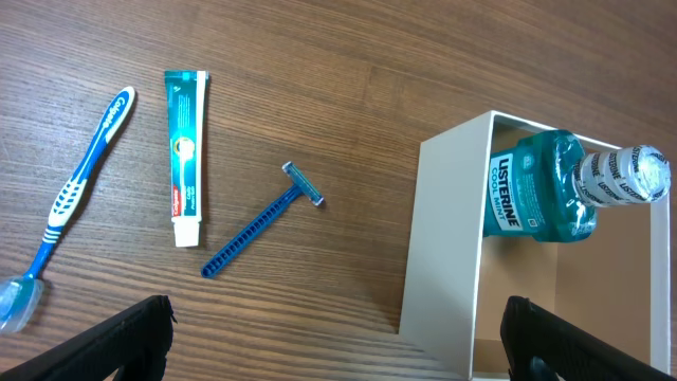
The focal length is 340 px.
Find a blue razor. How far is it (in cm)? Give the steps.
Location: (302, 188)
Opposite edges: (209, 277), (307, 179)
Span in the image = √((307 - 209)² + (277 - 179)²) = 139 px
Physical span ≈ 11.0 cm
Depth = focal length × physical span / span in the image = 340 × 11.0 / 139 = 26.9 cm
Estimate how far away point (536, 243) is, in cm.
36.7
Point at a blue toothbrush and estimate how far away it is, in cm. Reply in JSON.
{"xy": [19, 287], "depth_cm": 22.8}
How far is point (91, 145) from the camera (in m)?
0.253
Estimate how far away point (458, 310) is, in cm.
23.6
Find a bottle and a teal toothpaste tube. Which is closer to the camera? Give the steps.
Bottle: pixel (551, 181), depth ≈ 21.8 cm
Teal toothpaste tube: pixel (184, 80), depth ≈ 27.8 cm
Comparison: 21.8 < 27.8
Closer to the camera: bottle
